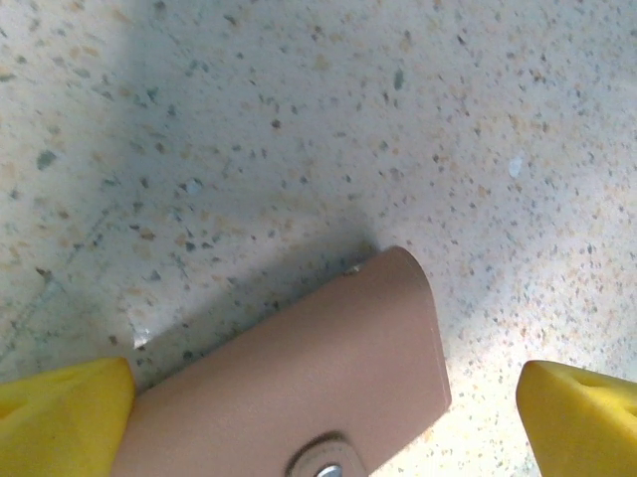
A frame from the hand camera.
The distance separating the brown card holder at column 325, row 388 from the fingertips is 12 mm.
